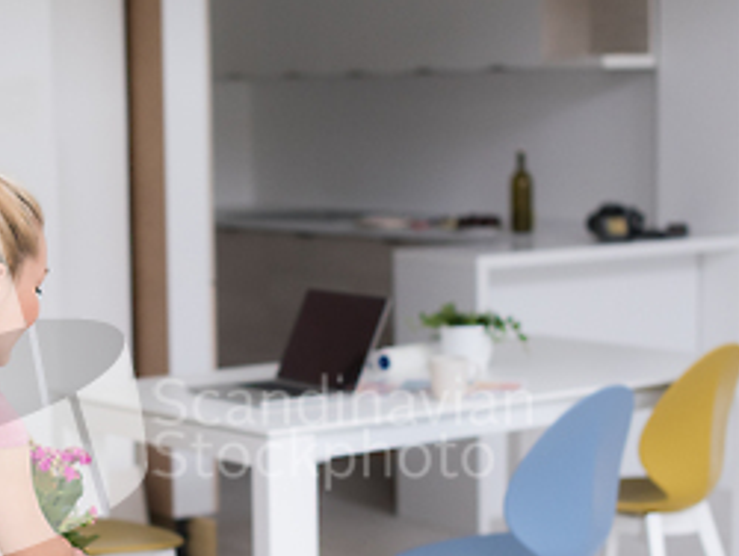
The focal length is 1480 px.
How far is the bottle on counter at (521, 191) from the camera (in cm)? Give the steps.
Endpoints: (520, 149), (521, 233)
True size ~ 32.5 cm
Size in the image = sqrt((521 - 520)**2 + (233 - 149)**2) = 84 px
Depth = focal length * true size / size in the image = 1480 * 32.5 / 84 = 572.6 cm
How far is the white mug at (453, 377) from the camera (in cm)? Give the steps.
Endpoints: (450, 355), (450, 401)
True size ~ 9.4 cm
Size in the image = 401 - 355 = 46 px
Depth = focal length * true size / size in the image = 1480 * 9.4 / 46 = 302.4 cm
